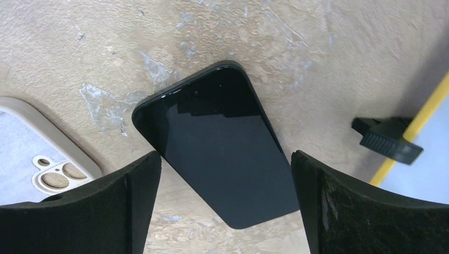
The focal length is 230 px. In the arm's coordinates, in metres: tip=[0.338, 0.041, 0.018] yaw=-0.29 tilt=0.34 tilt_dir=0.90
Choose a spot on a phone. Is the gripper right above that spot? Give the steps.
Phone: pixel (201, 121)
Where the gripper would land: (225, 151)
Offset right in the picture ≈ -0.015 m
Offset up in the picture ≈ 0.025 m
Picture right, in the arm's axes = (cos(yaw), sin(yaw)) = (cos(-0.29), sin(-0.29)) = (0.958, -0.286)
Picture up, in the arm's axes = (-sin(yaw), cos(yaw)) = (0.286, 0.958)
Move = offset right × picture right + offset up × picture up = -0.015 × (0.958, -0.286) + 0.025 × (0.286, 0.958) = (-0.007, 0.028) m
Target = tip + move = (0.338, 0.041) + (-0.007, 0.028) = (0.331, 0.069) m
Distance to move = √((-0.007)² + 0.028²) = 0.029 m
Lined up (within 0.02 m)? 0.029 ≥ 0.02, so no
